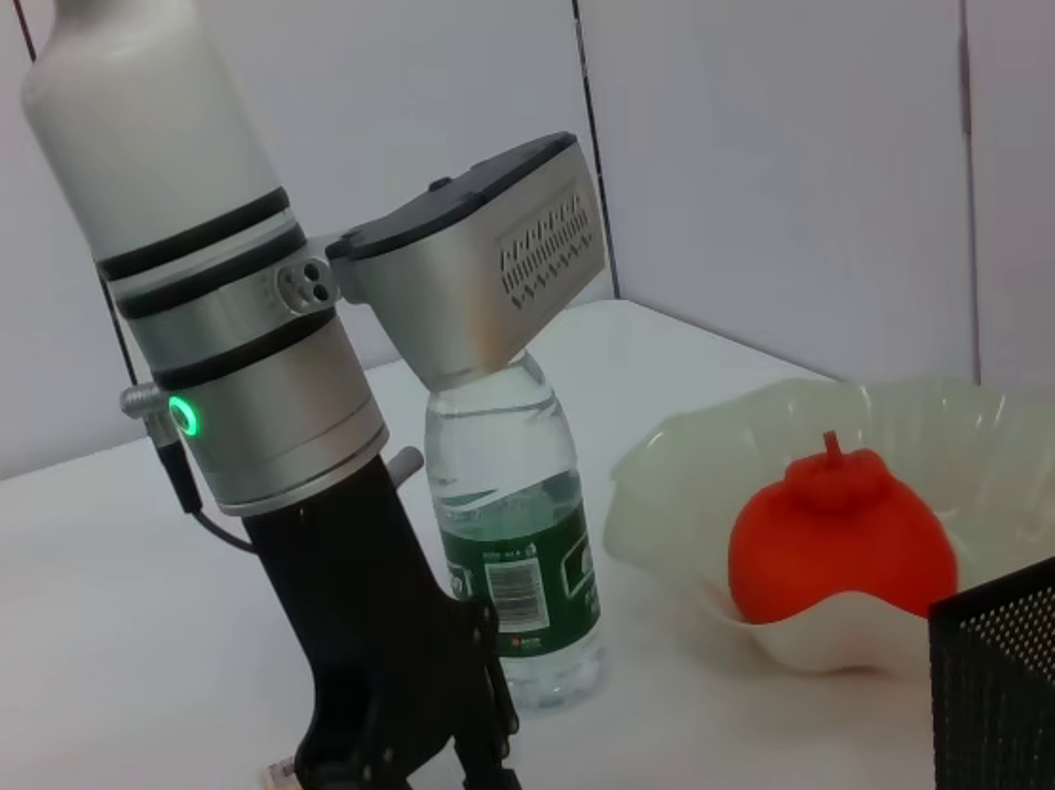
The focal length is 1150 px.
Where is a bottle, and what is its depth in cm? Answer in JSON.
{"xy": [498, 443], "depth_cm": 43.8}
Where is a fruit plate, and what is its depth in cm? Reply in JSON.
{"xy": [968, 445], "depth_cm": 55.0}
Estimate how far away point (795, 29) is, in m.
0.670
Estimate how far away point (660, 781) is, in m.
0.422
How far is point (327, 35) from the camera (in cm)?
84.8
